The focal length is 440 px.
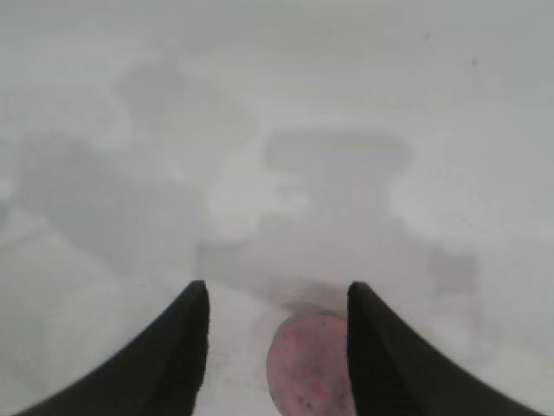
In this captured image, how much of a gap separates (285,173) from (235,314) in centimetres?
8.9

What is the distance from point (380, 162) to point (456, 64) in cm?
6.5

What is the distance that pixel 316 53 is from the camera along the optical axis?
25.1cm

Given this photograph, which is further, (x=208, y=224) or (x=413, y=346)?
(x=208, y=224)

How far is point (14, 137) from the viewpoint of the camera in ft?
0.92

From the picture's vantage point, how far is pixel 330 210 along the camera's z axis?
0.25 metres

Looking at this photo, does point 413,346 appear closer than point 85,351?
Yes

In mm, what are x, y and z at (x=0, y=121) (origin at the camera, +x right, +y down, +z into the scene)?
(-176, -48, 282)

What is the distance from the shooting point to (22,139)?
28.0cm

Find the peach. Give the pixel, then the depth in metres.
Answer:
(306,364), 0.208 metres

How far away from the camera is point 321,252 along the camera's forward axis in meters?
0.26

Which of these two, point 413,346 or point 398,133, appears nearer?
point 413,346

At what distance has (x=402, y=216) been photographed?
249 mm

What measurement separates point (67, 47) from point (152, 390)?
25.9cm

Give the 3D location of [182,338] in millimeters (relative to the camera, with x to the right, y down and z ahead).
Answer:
(-20, 29, 92)

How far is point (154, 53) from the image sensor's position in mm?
264

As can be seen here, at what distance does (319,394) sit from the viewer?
20.1cm

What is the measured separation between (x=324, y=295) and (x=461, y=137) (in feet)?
0.38
